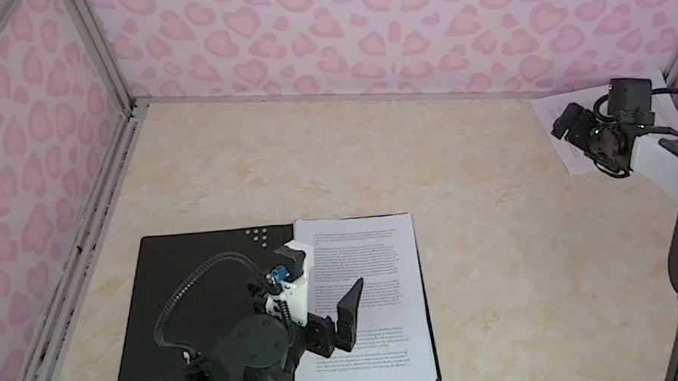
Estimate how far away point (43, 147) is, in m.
0.99
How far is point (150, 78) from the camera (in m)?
1.23
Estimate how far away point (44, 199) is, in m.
0.99
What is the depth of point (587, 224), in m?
1.03
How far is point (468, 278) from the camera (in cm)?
96.4
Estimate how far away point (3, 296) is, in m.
0.88
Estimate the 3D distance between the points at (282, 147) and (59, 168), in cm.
41.1
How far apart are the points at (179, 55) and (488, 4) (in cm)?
64.0
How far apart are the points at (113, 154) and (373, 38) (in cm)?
60.3
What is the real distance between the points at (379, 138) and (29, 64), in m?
0.65
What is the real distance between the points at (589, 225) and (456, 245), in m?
0.25
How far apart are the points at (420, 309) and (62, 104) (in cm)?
75.0
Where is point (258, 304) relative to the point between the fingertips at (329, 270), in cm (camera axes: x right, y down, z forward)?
-8.1, 2.5, -7.0
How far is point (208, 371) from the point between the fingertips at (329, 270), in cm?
21.1
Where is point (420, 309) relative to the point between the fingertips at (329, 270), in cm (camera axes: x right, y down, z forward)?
13.8, 10.1, 17.4
